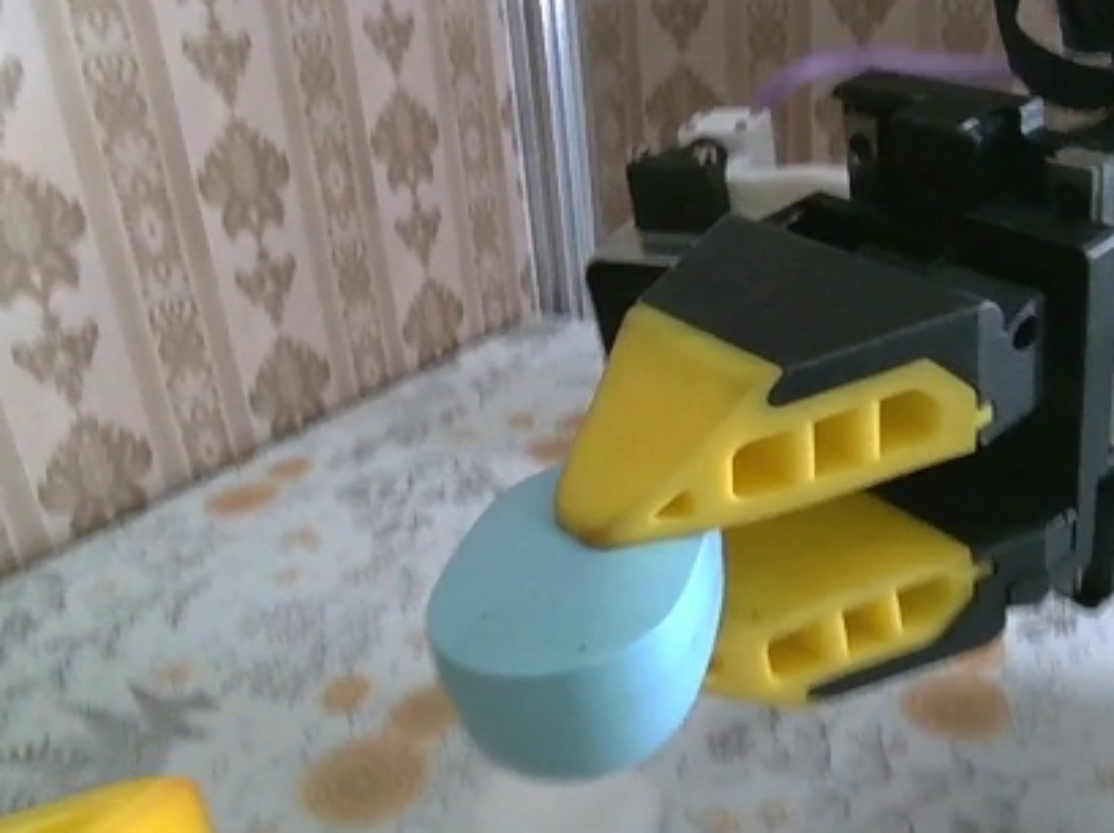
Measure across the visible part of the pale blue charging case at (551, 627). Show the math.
Physical size ≈ 4.1 cm
Endpoints: (438, 585), (700, 683)
Apparent size = √((700 - 438)² + (683 - 585)²) = 280 px
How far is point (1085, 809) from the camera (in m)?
0.35
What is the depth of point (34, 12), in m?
0.52
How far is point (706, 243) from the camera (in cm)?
18.2
